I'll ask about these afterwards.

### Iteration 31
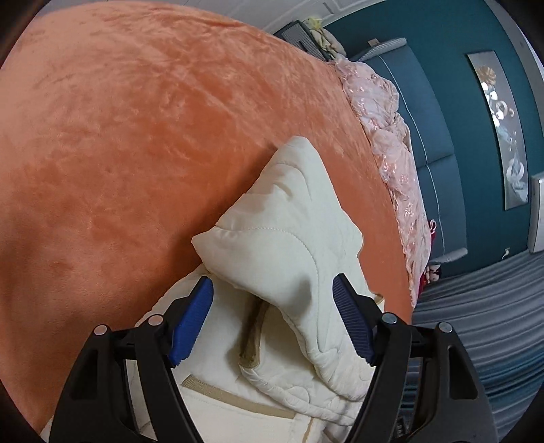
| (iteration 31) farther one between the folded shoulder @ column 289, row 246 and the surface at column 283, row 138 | surface at column 283, row 138 |
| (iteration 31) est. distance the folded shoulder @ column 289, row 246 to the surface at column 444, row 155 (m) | 1.735 |

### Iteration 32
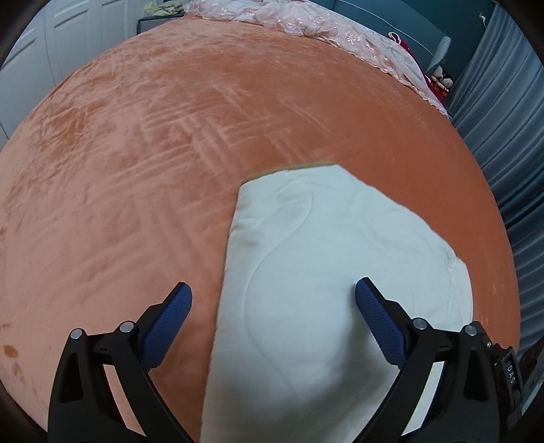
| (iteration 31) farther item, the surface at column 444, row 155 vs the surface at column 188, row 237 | surface at column 444, row 155 |
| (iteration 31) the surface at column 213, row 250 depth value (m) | 0.126 |
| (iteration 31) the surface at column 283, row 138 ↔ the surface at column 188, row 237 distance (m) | 0.210 |
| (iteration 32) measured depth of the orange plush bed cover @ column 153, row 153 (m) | 0.212 |
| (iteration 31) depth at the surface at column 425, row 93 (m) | 0.993 |
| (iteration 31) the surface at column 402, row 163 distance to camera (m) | 1.015 |
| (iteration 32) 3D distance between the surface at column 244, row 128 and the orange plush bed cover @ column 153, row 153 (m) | 0.124 |
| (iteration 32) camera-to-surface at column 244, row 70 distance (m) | 0.364 |
